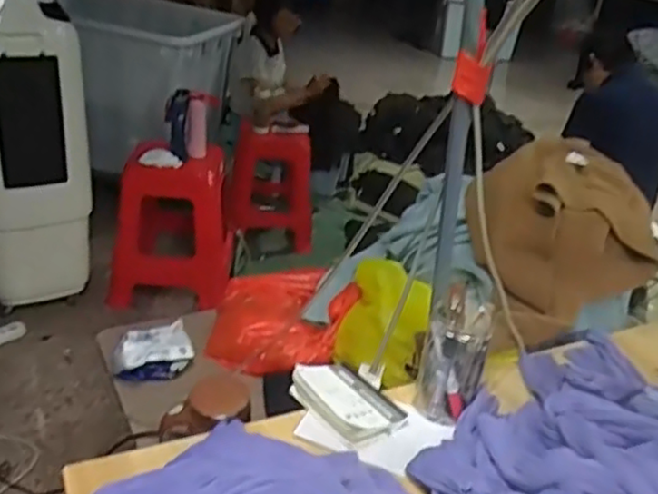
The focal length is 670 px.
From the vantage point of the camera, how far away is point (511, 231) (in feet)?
3.76

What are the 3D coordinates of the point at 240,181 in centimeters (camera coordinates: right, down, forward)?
(-31.7, -23.6, 240.2)

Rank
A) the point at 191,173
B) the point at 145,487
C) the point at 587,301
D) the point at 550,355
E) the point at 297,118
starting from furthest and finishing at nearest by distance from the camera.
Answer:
1. the point at 297,118
2. the point at 191,173
3. the point at 587,301
4. the point at 550,355
5. the point at 145,487

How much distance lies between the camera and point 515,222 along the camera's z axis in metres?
1.15

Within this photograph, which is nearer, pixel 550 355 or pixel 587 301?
pixel 550 355

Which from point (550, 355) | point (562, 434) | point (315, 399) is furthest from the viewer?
point (550, 355)

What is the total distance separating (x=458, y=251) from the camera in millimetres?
1202

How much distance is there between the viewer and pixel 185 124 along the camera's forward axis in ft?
6.86

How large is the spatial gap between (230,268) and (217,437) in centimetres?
161.5

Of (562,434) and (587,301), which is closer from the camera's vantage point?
(562,434)

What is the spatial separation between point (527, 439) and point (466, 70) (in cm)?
44.6

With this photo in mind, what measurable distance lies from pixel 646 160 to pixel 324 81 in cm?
124.8

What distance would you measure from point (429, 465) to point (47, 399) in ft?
4.40

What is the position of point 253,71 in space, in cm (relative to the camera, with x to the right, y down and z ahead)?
(-32.3, -75.2, 286.6)

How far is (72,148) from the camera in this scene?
6.166 ft

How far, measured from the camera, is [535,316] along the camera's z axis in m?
1.06

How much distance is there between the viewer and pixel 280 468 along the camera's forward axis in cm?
72.1

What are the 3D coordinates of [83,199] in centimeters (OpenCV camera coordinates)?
(-73.9, -14.4, 200.8)

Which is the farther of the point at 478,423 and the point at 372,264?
the point at 372,264

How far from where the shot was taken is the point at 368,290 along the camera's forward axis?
3.890 ft

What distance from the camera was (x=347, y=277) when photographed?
1.27m

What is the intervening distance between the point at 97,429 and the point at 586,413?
4.508 feet

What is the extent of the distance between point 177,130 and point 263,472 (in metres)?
1.56
